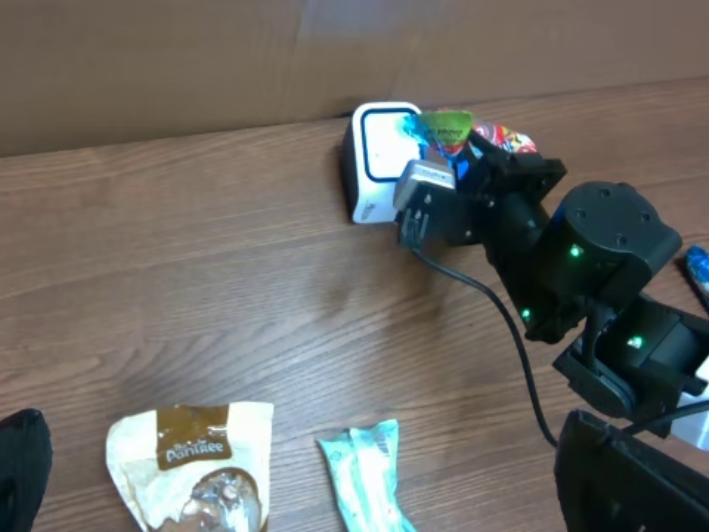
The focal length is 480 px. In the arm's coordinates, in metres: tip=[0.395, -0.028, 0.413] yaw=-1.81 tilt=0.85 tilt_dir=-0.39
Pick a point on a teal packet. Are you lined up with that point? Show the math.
Teal packet: at (361, 452)
Going straight down, the gripper lands at: (226, 455)
Offset right in the picture: about 0.135 m
Offset up in the picture: about 0.003 m
Picture right, in the arm's axes = (cos(yaw), sin(yaw)) = (cos(-1.81), sin(-1.81)) = (-0.237, -0.972)
Picture up, in the arm's axes = (-sin(yaw), cos(yaw)) = (0.972, -0.237)
Move = offset right * picture right + offset up * picture up = 0.135 * (-0.237, -0.972) + 0.003 * (0.972, -0.237) = (-0.029, -0.132) m
Goal = tip + move = (0.395, -0.028) + (-0.029, -0.132) = (0.366, -0.160) m
Distance to move = sqrt((-0.029)^2 + (-0.132)^2) = 0.135 m
Lined up (within 0.02 m)? 0.135 >= 0.02, so no
